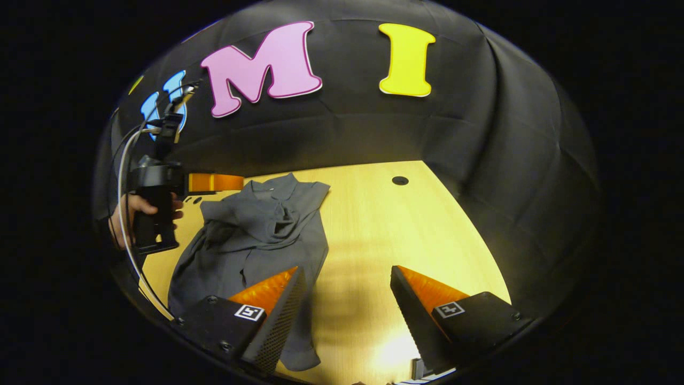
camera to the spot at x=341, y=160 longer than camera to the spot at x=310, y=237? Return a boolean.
true
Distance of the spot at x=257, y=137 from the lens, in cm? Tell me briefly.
Roughly 47.7 centimetres.
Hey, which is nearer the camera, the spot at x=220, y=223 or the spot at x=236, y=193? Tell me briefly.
Going with the spot at x=220, y=223.
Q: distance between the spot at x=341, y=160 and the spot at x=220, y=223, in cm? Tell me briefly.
Close to 45.1 centimetres.
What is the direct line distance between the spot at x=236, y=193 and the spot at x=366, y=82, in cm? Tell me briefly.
Estimated: 57.9 centimetres.
